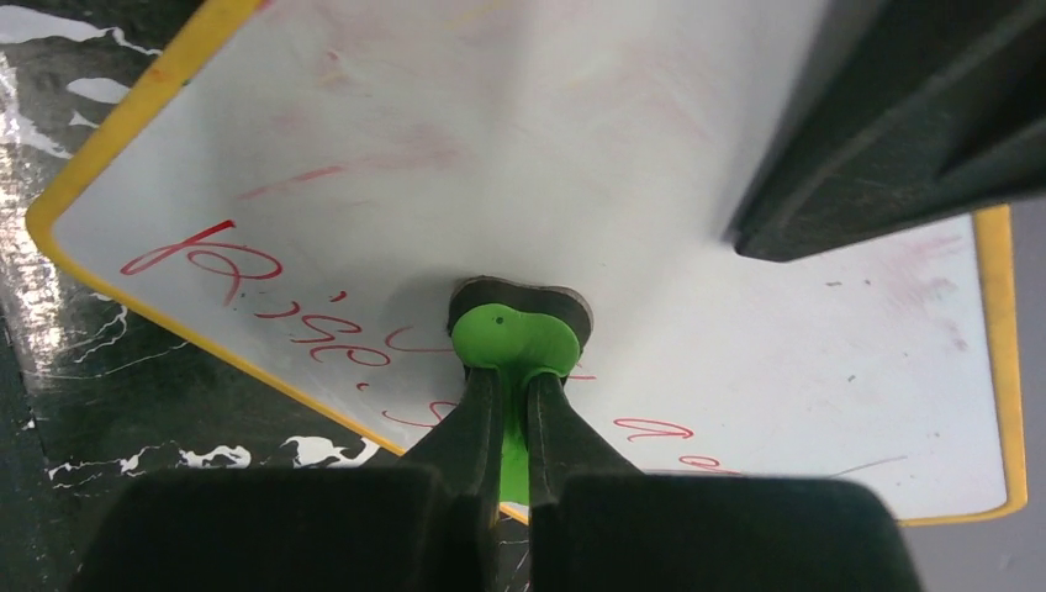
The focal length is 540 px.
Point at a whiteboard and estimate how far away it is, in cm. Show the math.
Position in the image: (405, 147)
Edge pixels: (80, 154), (1010, 281)
Apparent size = √((1010 − 80)² + (281 − 154)²) = 939 px
True size ≈ 20.4 cm
Depth = focal length × true size ÷ apparent size = 540 × 20.4 ÷ 939 = 11.7 cm
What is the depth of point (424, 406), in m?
0.169
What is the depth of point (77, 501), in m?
0.175
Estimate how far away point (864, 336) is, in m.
0.137
